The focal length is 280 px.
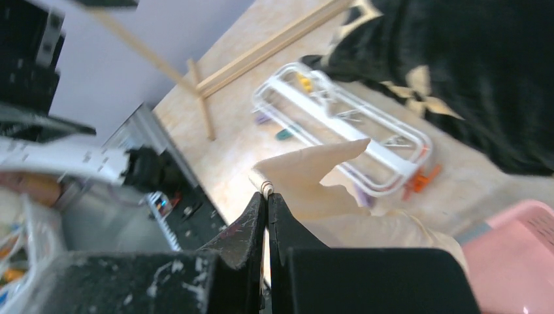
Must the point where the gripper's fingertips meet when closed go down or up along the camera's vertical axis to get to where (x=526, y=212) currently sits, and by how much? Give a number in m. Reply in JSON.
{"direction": "down", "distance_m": 0.046}

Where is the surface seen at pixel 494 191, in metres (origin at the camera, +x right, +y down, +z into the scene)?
(0.332, 0.050, 0.427)

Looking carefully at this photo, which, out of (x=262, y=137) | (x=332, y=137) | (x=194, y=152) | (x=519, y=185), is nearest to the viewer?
(x=519, y=185)

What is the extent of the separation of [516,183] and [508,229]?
0.07 meters

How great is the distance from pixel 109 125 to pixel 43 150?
36.3cm

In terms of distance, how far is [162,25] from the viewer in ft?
2.38

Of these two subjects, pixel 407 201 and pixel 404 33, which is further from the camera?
pixel 407 201

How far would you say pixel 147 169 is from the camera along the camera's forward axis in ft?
1.86

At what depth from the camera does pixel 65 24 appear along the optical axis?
23.93 inches

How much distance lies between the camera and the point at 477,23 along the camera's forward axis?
1.082 feet

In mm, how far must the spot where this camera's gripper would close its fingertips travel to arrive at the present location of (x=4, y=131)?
203

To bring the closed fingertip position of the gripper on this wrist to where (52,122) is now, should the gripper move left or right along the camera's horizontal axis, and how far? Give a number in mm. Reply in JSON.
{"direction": "left", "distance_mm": 143}

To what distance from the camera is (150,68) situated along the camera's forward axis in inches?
30.76

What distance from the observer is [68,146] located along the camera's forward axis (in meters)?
0.50

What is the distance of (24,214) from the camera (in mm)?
702

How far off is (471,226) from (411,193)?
0.10 metres

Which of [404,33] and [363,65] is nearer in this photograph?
[404,33]

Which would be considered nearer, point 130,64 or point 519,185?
point 519,185

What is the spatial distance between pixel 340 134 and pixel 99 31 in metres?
0.60

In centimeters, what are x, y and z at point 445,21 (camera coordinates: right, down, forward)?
(21.1, -17.3, 35.1)

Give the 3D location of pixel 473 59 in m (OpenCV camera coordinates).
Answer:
(0.240, -0.122, 0.342)

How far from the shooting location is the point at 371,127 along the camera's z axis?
1.757 feet

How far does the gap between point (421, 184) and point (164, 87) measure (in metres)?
0.73

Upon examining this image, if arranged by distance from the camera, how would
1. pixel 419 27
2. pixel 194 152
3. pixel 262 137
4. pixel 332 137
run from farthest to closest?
pixel 194 152, pixel 262 137, pixel 332 137, pixel 419 27

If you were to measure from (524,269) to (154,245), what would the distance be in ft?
2.23

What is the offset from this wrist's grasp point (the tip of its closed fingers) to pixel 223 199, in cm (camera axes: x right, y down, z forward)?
(-11.5, 6.8, 47.0)

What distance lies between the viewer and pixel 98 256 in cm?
3.4
